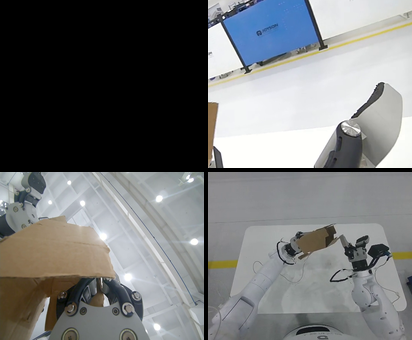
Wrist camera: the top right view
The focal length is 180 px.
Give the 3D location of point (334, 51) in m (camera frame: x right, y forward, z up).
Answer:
(0.313, 2.756, 0.465)

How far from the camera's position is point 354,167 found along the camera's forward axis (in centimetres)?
7.4

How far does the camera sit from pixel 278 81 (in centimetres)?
250.4

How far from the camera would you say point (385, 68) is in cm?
196.9

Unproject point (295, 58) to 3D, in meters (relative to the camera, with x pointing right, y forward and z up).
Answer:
(-0.285, 3.074, 0.416)

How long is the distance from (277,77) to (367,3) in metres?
1.59

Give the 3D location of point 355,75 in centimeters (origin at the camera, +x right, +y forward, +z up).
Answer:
(43.4, 202.7, 7.5)

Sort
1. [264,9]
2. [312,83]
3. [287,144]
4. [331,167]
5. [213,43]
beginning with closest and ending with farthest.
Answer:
[331,167], [287,144], [312,83], [264,9], [213,43]

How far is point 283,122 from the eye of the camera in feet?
5.61

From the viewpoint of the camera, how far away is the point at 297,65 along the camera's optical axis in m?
2.76

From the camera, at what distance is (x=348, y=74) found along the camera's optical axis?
6.860 ft

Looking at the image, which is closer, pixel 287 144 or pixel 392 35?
pixel 287 144

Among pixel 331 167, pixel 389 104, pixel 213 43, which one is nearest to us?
pixel 331 167

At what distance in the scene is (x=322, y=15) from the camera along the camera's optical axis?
2.67m

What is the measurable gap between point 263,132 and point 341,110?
28.47 inches

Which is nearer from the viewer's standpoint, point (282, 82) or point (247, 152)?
point (247, 152)

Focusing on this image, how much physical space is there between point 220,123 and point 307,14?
1.94m

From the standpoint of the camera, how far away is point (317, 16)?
2.69 m

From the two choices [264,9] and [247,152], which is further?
[264,9]

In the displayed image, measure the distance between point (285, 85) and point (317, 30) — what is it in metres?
1.03

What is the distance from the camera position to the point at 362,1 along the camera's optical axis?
8.438 ft

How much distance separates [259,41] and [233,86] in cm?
89.7

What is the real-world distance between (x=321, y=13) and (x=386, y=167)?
254.3 cm
